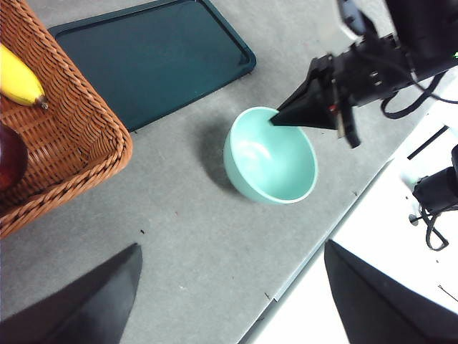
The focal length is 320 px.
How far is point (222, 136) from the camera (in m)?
0.45
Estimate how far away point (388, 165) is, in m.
0.56
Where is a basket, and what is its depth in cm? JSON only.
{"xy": [71, 150], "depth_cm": 34.7}
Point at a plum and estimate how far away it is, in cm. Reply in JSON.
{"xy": [12, 158], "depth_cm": 27.6}
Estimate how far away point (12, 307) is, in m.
0.28
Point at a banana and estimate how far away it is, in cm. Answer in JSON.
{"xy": [21, 78], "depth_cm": 31.5}
